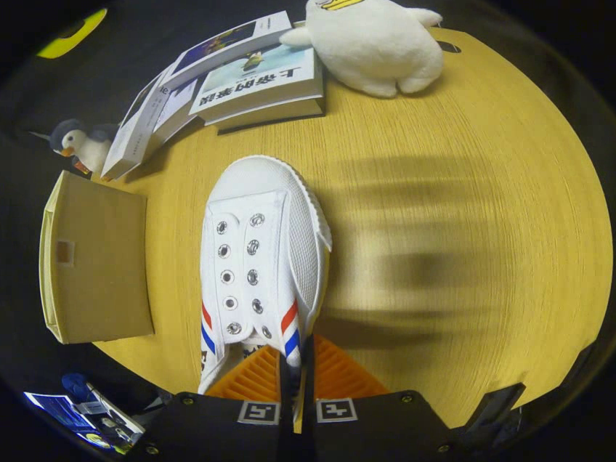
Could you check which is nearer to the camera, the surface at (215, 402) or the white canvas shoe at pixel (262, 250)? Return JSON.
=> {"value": "surface at (215, 402)"}
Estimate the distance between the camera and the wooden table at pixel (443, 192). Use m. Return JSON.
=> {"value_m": 0.200}
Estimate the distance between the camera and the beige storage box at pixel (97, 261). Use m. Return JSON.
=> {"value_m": 0.241}
